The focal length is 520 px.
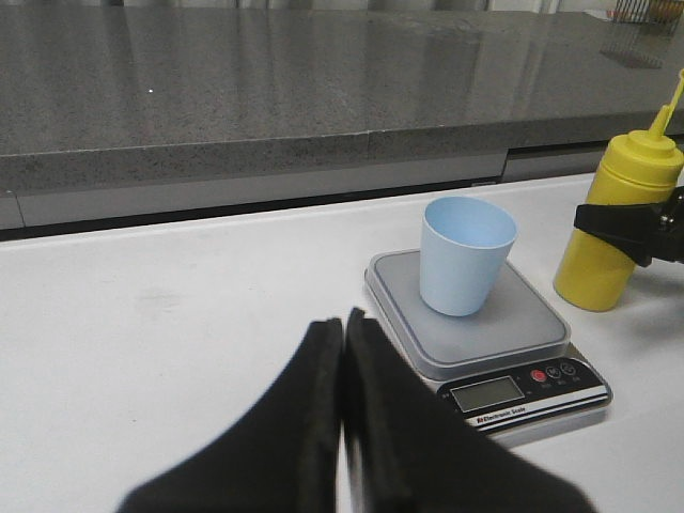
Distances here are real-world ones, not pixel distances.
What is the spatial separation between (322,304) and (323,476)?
0.44m

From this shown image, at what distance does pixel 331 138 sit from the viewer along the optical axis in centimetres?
59.1

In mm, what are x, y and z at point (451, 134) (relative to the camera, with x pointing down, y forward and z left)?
(-122, 648, -134)

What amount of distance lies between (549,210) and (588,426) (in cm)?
33.6

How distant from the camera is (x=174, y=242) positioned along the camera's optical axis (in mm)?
562

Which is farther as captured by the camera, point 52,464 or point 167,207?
point 167,207

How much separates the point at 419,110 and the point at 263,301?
0.33 metres

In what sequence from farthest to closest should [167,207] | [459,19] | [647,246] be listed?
[459,19] > [167,207] > [647,246]

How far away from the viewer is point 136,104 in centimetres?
61.3

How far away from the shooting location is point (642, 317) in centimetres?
52.1

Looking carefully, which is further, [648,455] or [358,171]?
[358,171]

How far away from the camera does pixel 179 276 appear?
0.52 m

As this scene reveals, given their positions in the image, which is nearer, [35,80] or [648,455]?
[648,455]

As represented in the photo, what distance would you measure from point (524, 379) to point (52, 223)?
0.48m

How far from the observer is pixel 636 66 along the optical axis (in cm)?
93.5

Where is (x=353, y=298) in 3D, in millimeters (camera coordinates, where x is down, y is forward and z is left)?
(64, 511, -10)

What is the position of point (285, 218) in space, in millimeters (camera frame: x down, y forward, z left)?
(-17, 616, 67)

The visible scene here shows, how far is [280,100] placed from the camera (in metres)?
0.66

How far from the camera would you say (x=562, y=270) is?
1.735 feet

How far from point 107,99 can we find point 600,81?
2.382ft

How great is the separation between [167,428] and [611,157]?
41.9 centimetres

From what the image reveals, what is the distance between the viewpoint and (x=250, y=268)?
0.54 meters

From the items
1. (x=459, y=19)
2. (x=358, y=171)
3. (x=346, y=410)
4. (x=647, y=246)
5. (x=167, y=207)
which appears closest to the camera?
(x=346, y=410)
